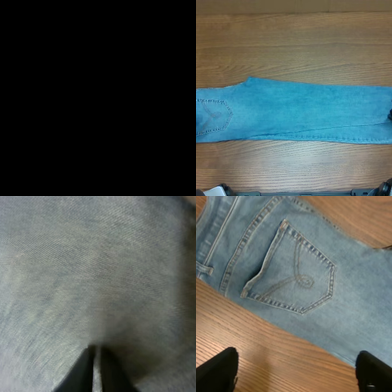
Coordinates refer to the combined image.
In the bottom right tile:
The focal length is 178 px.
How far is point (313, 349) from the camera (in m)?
0.362
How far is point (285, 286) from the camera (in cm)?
32.6
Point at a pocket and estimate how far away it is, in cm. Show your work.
Location: (293, 272)
Endpoints: (264, 258), (330, 297)
Size in pixels = √((330 - 264)² + (297 - 258)²) = 77 px
Physical size ≈ 14.2 cm
Depth = focal length · physical size / size in pixels = 178 · 14.2 / 77 = 32.8 cm
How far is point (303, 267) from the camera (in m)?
0.323
